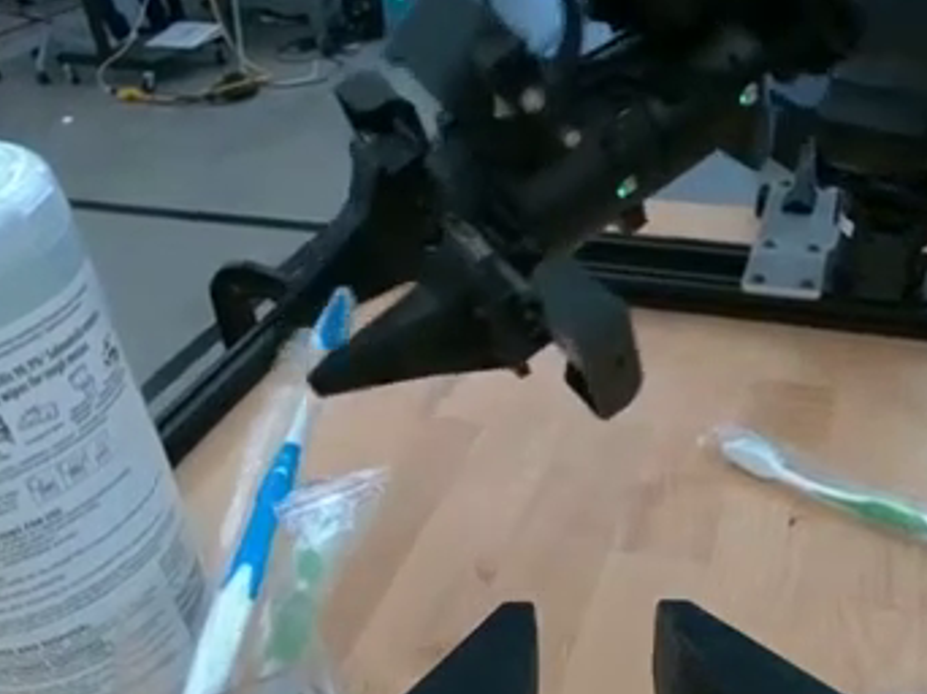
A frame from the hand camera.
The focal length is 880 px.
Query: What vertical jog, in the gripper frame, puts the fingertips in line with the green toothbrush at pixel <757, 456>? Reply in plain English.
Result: Move 9 cm down.
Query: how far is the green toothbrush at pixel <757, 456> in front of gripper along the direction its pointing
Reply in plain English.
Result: 34 cm more.
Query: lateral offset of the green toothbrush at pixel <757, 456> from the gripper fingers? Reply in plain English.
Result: 12 cm to the right, approximately.
